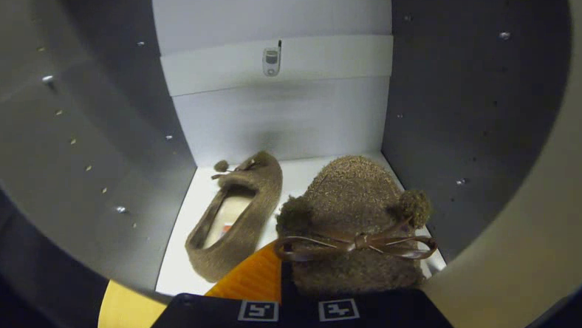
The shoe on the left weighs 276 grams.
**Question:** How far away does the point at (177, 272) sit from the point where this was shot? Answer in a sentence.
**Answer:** The depth of the point at (177, 272) is 0.238 metres.

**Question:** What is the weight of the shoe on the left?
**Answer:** 276 grams

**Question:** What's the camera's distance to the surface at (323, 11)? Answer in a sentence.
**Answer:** Looking through the camera, the surface at (323, 11) is about 0.244 metres away.

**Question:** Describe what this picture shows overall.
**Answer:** A wide-angle wrist camera looks into a compartment with a white back and floor and dark grey side panels. Two fuzzy brown shoes with bows and pom-poms are inside, one of them right in front of the gripper. Orange and yellow gripper parts and two black-and-white square markers show along the bottom edge.

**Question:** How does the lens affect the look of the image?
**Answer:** It gives a wide fisheye view, with curved distortion and blurry edges.

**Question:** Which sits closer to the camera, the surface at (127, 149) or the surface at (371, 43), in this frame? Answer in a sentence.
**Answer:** Between the surface at (127, 149) and the surface at (371, 43), the one closer to the camera is the surface at (127, 149).

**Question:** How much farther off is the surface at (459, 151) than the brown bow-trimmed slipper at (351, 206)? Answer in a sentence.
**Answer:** Subtracting the depth of the brown bow-trimmed slipper at (351, 206) from that of the surface at (459, 151) gives 0.056 metres.

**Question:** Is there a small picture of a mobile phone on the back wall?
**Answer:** Yes, a small phone picture is on the white band across the back.

